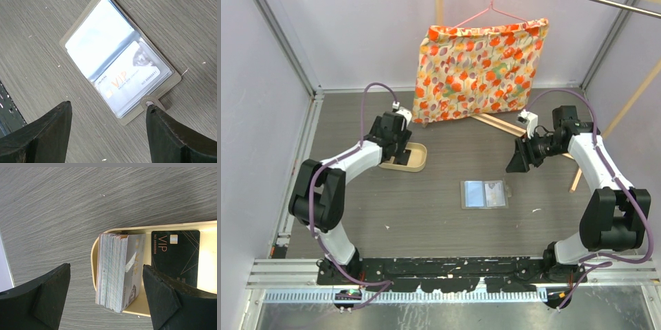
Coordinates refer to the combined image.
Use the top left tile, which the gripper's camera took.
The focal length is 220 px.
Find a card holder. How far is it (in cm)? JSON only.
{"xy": [119, 56], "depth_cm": 28.4}
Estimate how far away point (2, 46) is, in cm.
40.2
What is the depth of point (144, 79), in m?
0.27
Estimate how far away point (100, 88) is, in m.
0.30
